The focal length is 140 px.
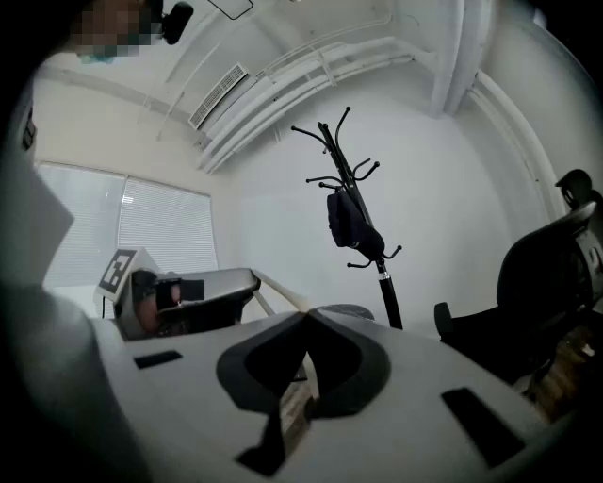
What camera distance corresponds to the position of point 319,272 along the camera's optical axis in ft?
4.072

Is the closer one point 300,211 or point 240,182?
point 300,211

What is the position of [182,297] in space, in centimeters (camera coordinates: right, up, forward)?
(-10.4, -5.0, 9.4)

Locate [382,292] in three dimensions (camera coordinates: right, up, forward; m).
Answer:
(0.293, -0.203, 0.474)

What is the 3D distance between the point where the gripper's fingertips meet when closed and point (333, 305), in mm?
1161

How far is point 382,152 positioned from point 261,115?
1.328 metres

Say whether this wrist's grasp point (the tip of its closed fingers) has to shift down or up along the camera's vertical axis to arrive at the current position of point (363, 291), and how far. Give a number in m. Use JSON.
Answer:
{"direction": "down", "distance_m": 0.371}

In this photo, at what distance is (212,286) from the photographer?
110mm

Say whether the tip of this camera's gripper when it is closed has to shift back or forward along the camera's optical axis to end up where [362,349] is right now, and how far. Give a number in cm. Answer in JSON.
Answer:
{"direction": "back", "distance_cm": 5.4}

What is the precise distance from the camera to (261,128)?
140.0cm

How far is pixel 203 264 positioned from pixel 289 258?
1035mm

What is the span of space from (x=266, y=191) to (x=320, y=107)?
120.4 centimetres

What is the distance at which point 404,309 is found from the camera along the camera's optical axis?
2.964ft

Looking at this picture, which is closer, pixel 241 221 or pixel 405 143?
pixel 405 143

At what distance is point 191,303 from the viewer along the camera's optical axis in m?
0.095

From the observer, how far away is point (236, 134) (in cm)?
138.8

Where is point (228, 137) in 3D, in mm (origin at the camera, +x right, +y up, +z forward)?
(-952, 1270, 1435)

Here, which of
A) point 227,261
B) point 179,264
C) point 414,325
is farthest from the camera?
point 227,261

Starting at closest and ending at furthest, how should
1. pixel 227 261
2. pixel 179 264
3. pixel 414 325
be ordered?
pixel 414 325, pixel 179 264, pixel 227 261

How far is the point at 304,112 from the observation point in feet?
4.566

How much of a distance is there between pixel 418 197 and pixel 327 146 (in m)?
0.846

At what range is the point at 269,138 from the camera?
1.617 meters

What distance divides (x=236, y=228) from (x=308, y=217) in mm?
1061

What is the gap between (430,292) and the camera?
824mm

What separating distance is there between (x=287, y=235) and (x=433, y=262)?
4.203 feet

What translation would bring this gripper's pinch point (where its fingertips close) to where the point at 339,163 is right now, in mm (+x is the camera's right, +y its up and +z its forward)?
(150, 358, 424)
